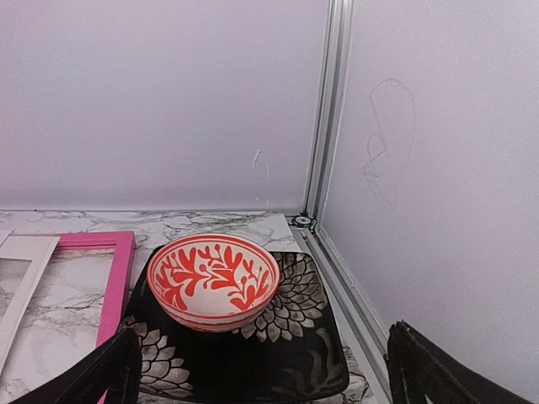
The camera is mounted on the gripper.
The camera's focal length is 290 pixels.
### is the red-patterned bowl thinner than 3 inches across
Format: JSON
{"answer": false}

